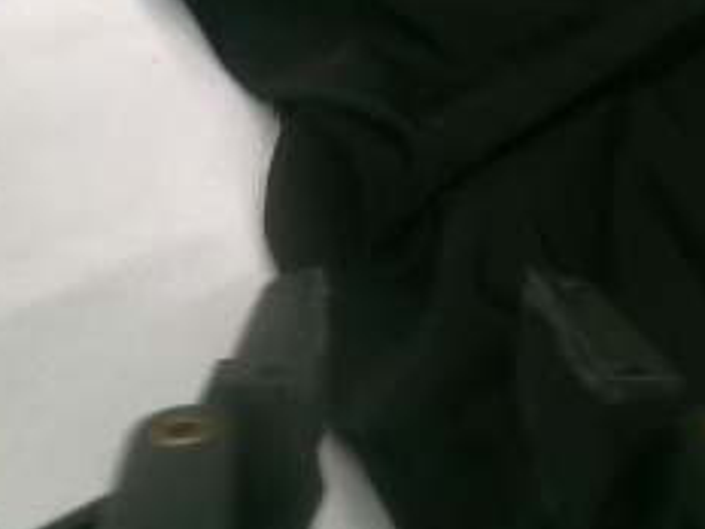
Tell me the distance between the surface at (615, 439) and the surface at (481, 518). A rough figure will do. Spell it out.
five centimetres

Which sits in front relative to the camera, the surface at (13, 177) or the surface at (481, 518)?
the surface at (481, 518)

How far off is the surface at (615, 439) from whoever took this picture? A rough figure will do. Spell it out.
seven centimetres

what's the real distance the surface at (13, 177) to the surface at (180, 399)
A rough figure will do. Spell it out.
six centimetres

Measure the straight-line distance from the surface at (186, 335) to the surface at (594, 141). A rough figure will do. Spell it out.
thirteen centimetres

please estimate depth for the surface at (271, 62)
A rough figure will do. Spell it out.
seventeen centimetres

